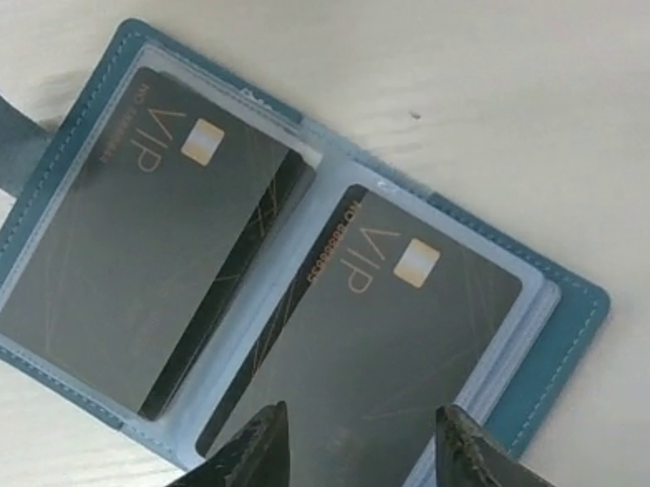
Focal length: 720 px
Prompt: Roughly how long would you say the black VIP credit card at pixel (x=188, y=181) is in millimeters? A rough figure will do.
Response: 85

Prompt: How far should the jaws open to grab the black VIP credit card at pixel (x=188, y=181) in millimeters? A rough figure will do.
Response: 55

Prompt: What depth would a depth sensor at the camera report for the black VIP credit card at pixel (x=188, y=181) in millimeters? A rough figure will do.
Response: 199

